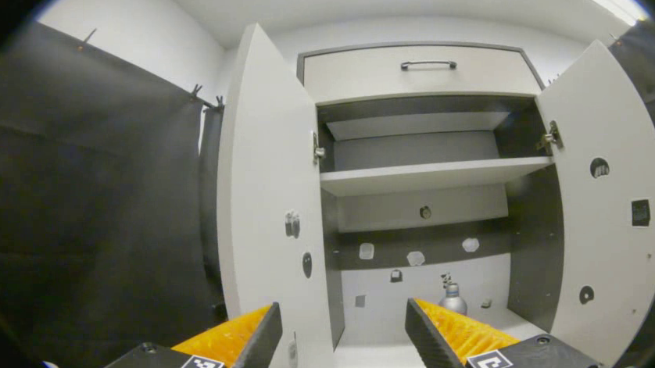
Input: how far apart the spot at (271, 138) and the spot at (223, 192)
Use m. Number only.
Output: 0.104
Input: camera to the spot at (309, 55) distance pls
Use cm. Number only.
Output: 49.6
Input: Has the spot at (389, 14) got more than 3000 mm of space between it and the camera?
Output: no
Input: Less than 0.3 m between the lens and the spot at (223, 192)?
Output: yes
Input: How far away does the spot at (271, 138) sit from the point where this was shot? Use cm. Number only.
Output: 25.5
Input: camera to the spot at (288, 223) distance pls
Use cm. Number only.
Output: 27.3
